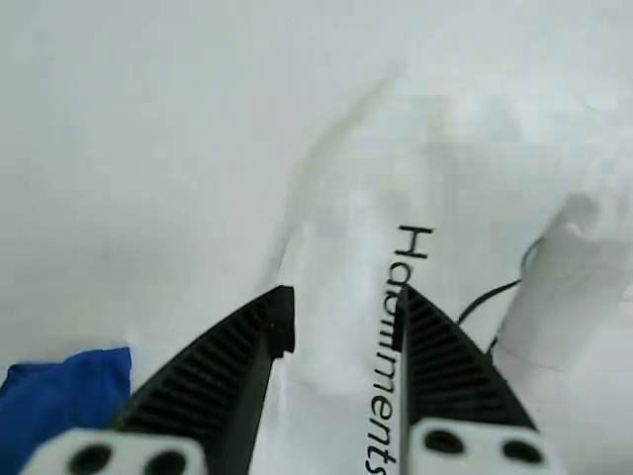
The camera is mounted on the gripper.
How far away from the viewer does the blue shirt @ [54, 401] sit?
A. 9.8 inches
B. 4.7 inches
A
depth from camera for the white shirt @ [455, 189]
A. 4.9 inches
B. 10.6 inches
B
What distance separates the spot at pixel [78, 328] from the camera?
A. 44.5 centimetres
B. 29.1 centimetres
B
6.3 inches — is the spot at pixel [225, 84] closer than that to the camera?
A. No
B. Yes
A
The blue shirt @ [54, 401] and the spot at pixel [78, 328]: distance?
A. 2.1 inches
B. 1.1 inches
A
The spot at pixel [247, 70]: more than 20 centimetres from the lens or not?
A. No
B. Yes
B
